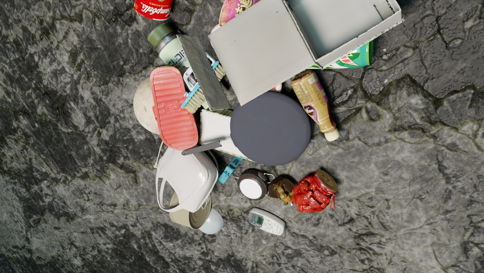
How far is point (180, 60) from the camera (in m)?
0.831
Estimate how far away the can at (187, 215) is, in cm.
108.4
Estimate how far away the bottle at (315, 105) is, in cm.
78.4
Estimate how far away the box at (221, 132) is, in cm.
92.5
